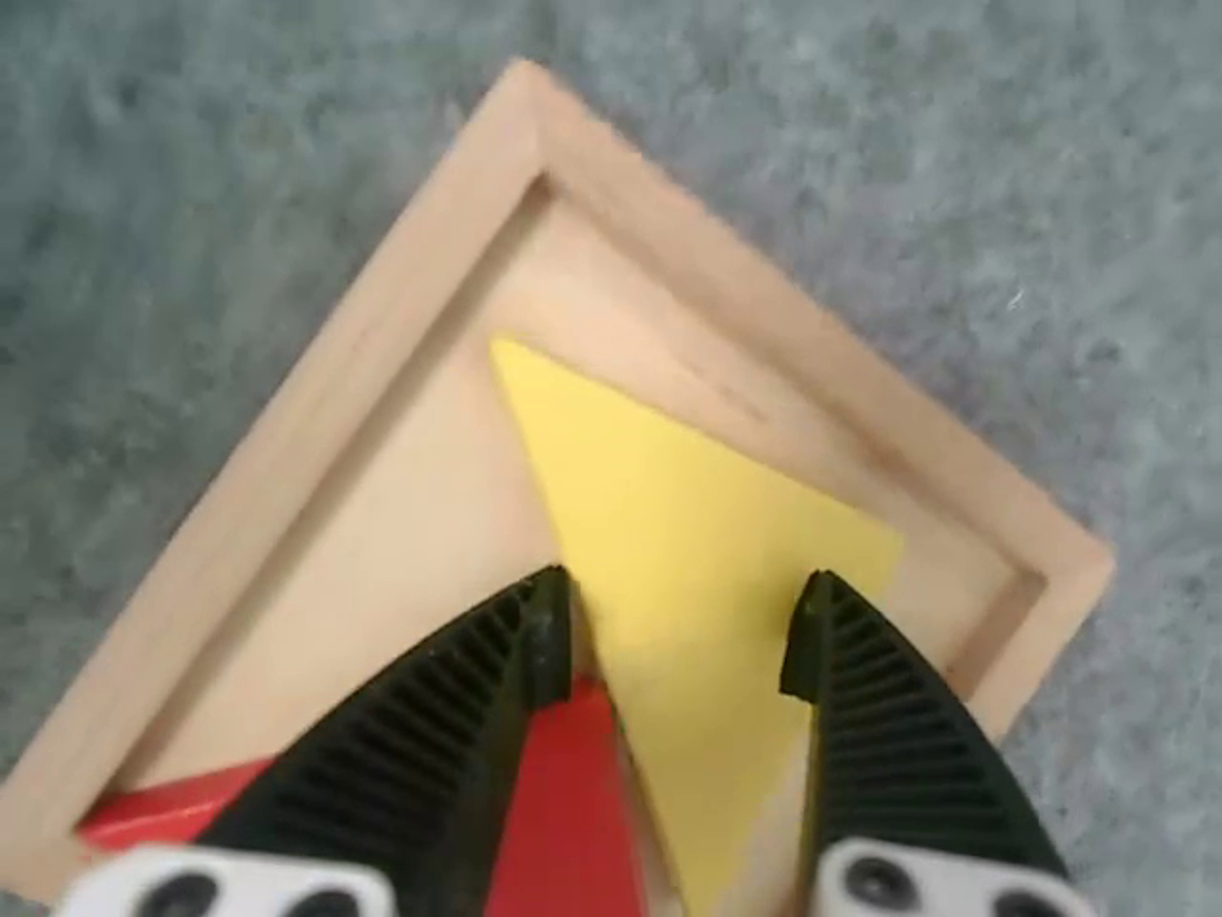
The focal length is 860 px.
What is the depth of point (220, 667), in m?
0.12
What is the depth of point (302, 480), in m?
0.12
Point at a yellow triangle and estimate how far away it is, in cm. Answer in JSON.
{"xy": [669, 497], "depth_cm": 12.8}
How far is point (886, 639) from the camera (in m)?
0.11
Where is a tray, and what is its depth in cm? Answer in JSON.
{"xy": [365, 365], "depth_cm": 11.8}
